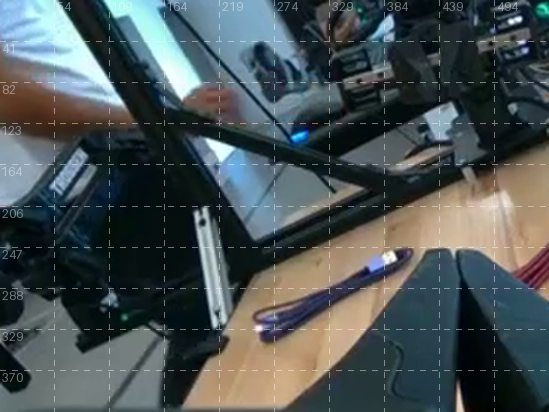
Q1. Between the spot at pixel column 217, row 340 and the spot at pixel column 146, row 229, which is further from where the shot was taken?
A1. The spot at pixel column 146, row 229.

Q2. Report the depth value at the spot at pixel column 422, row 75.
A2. 0.538 m.

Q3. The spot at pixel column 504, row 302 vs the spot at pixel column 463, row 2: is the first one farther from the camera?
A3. No.

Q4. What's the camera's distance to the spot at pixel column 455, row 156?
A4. 0.745 m.

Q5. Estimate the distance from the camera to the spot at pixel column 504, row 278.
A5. 0.088 m.

